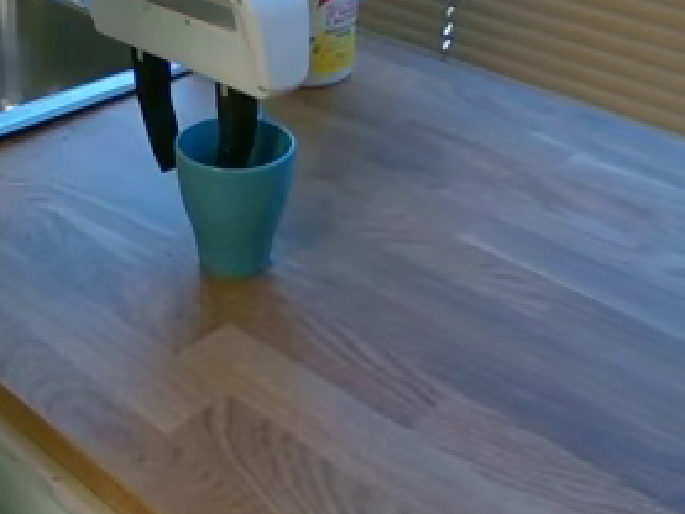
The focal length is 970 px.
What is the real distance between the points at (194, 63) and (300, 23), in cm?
8.7
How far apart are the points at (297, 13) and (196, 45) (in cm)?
7.9
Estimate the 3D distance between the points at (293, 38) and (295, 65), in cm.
1.7
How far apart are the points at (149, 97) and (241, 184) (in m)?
0.10
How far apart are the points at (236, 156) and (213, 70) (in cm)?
6.3
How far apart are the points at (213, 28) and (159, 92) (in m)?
0.11
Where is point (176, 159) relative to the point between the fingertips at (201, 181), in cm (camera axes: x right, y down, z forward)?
-2.0, -1.8, 2.7
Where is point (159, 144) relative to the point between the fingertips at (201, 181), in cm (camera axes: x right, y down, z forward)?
-3.2, -2.8, 1.0
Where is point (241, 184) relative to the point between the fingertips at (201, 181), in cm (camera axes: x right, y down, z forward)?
2.9, 0.4, -4.1
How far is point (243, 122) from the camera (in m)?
0.64
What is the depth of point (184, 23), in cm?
63.0
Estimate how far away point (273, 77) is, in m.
0.58
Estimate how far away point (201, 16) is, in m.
0.61
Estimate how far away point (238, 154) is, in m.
0.65
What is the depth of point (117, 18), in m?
0.69
